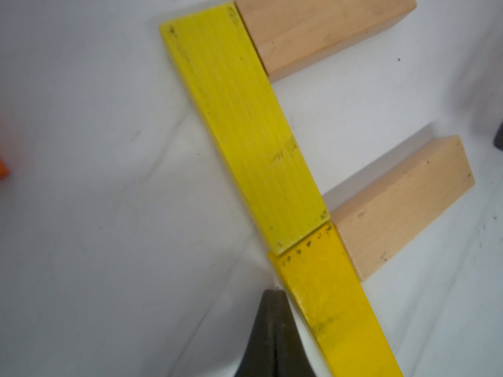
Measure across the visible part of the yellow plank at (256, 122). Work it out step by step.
Actual size ~ 2.7 cm
Opposite edges: (215, 141), (281, 111)
Size in pixels = sqrt((281 - 215)**2 + (141 - 111)**2) = 72 px
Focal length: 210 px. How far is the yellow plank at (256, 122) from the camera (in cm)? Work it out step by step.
Distance = focal length * actual size / size in pixels = 210 * 2.7 / 72 = 7.9 cm
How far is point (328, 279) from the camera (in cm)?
8.9
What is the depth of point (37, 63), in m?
0.07
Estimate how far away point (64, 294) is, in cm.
7.4
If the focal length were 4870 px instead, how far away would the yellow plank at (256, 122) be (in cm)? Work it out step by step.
Distance = focal length * actual size / size in pixels = 4870 * 2.7 / 72 = 182.6 cm
